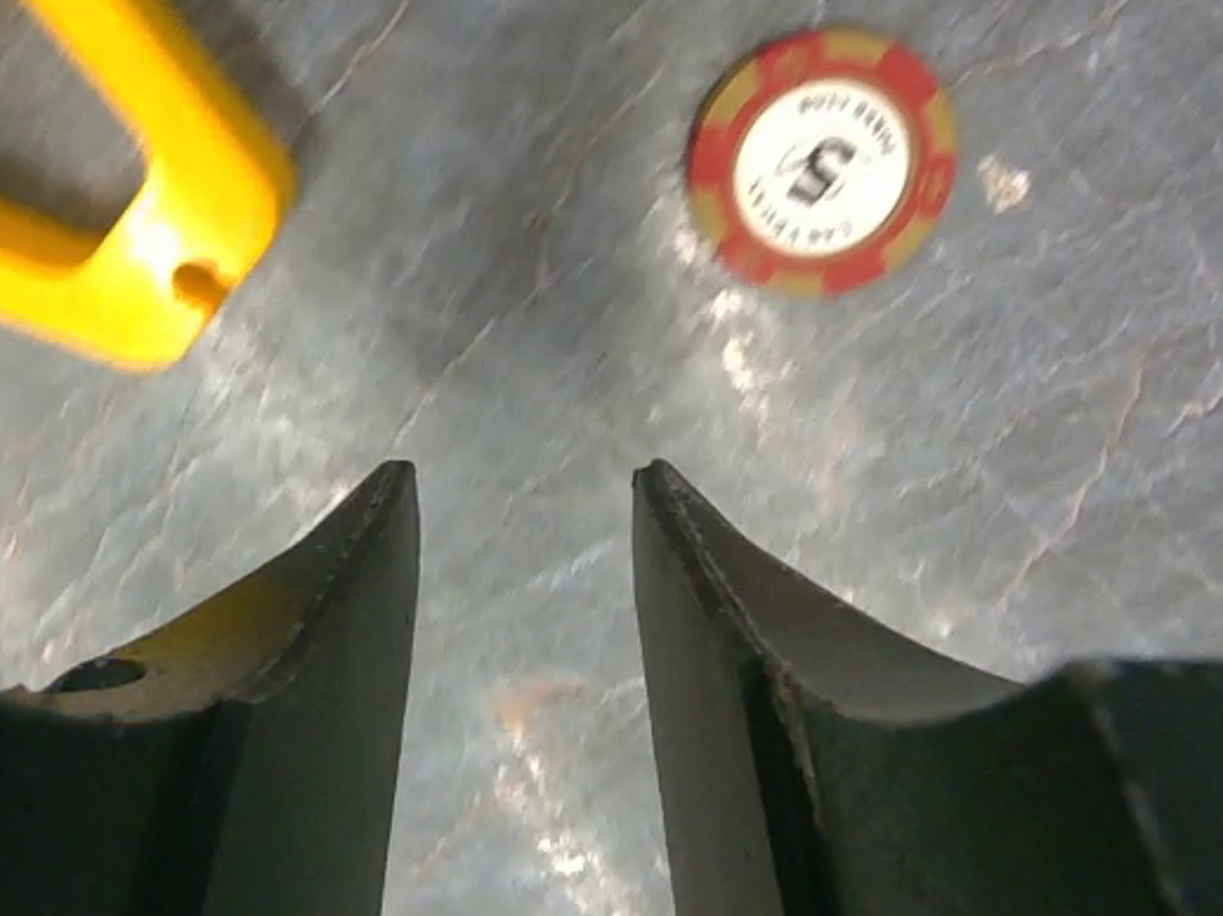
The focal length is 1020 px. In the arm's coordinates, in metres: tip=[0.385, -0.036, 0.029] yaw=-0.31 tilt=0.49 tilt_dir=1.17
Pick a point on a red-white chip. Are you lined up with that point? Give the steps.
Red-white chip: at (822, 159)
Where the gripper would land: (520, 414)
Offset right in the image: about 0.045 m
Offset up in the image: about 0.043 m
Image right, in the arm's axes = (cos(yaw), sin(yaw)) = (cos(-0.31), sin(-0.31)) = (0.952, -0.305)
Image up, in the arm's axes = (-sin(yaw), cos(yaw)) = (0.305, 0.952)
Move = offset right * image right + offset up * image up = 0.045 * (0.952, -0.305) + 0.043 * (0.305, 0.952) = (0.056, 0.027) m
Goal = tip + move = (0.385, -0.036) + (0.056, 0.027) = (0.441, -0.009) m
Distance to move = sqrt(0.056^2 + 0.027^2) = 0.062 m
Lined up (within 0.02 m)? 0.062 >= 0.02, so no
